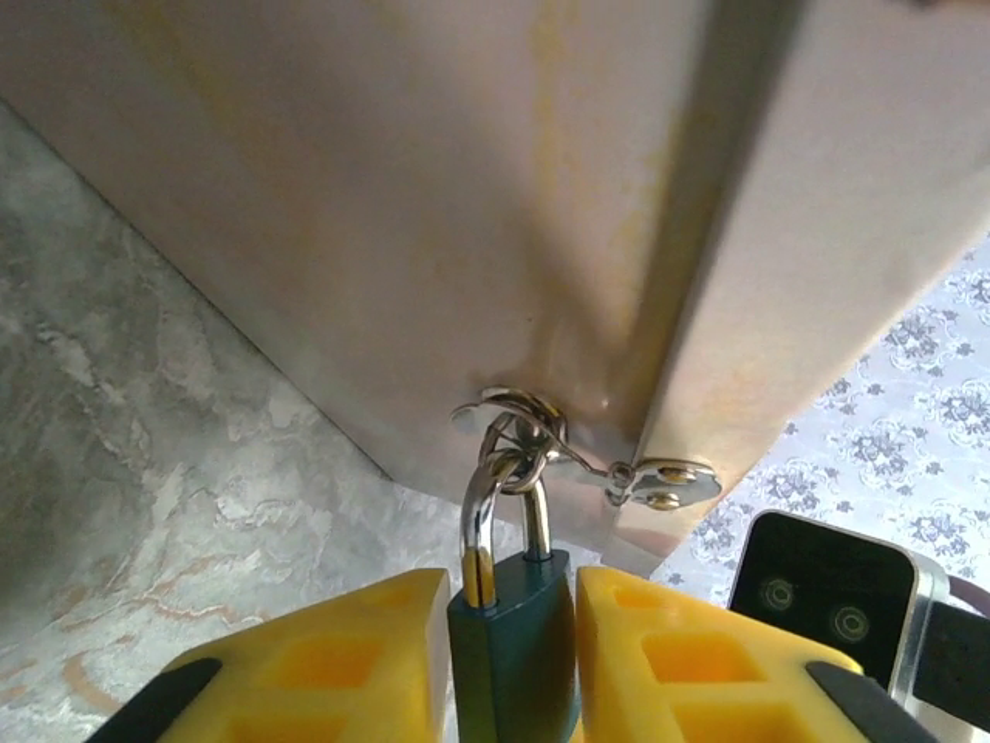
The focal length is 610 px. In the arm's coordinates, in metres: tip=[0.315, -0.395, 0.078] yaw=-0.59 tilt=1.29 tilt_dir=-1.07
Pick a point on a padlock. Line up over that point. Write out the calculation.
Padlock: pixel (511, 667)
Where the gripper would land: (511, 600)
Error right in the image ≈ -0.010 m
Error up in the image ≈ 0.006 m, ignoring height (the point only appears below the landing spot because of the viewpoint)
Image right, in the arm's axes = (cos(yaw), sin(yaw)) = (cos(-0.59), sin(-0.59)) = (0.831, -0.556)
Image up, in the arm's axes = (-sin(yaw), cos(yaw)) = (0.556, 0.831)
Move = error right × image right + error up × image up = -0.010 × (0.831, -0.556) + 0.006 × (0.556, 0.831) = (-0.005, 0.011) m
Target = tip + move = (0.315, -0.395) + (-0.005, 0.011) = (0.310, -0.384) m
Distance to move = √((-0.005)² + 0.011²) = 0.012 m
Lined up before moving (within 0.02 m)? 0.012 < 0.02, so yes
